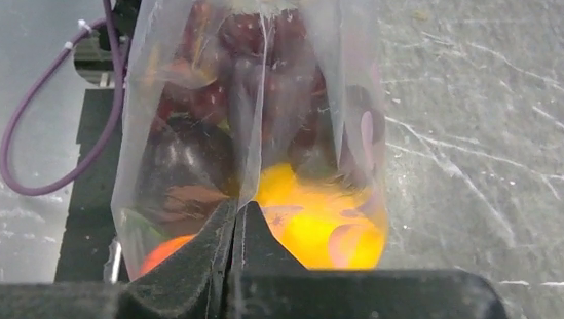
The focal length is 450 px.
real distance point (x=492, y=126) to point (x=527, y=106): 5.4 cm.
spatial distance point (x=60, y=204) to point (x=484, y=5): 54.4 cm.
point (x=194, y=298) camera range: 6.9 cm.
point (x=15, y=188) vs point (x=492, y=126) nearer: Point (x=15, y=188).
